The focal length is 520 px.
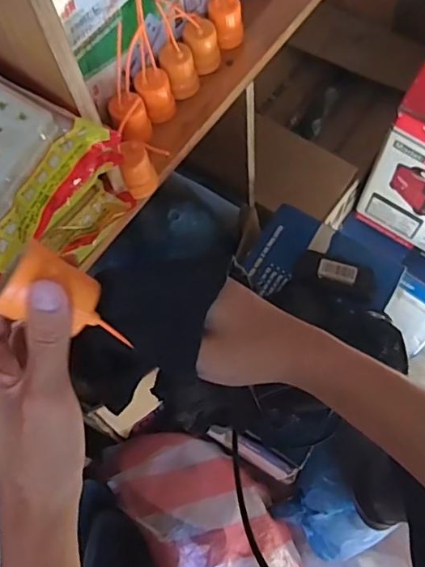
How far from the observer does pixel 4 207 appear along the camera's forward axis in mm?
389

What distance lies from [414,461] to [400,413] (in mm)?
40

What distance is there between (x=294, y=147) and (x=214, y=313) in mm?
664

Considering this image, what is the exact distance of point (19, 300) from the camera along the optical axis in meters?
0.273

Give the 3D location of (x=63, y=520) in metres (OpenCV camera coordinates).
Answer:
(-0.082, 0.132, 0.289)

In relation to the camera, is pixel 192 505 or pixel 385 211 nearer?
pixel 192 505

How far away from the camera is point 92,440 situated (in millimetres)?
874

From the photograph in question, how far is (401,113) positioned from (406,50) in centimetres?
41.2

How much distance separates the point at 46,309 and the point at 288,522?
81.8 centimetres

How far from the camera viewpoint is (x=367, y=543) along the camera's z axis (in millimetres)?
885

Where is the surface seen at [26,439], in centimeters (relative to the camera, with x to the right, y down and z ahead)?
(-9.6, 8.1, 27.2)

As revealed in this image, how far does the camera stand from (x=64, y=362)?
27.5cm

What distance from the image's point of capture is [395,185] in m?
0.808

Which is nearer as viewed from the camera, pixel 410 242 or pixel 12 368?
pixel 12 368

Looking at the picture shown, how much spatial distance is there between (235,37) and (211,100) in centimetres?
9.5

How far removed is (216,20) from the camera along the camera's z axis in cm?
62.3

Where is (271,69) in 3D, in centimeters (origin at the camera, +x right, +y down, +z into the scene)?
(11.5, -41.2, 101.0)

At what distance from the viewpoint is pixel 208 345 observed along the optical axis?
1.021ft

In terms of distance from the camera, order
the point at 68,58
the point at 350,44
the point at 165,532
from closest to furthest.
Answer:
the point at 68,58
the point at 165,532
the point at 350,44

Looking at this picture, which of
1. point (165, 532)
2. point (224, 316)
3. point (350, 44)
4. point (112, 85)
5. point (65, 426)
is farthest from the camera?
point (350, 44)

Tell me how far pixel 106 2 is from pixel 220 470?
67.5cm

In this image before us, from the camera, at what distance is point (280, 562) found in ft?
2.664
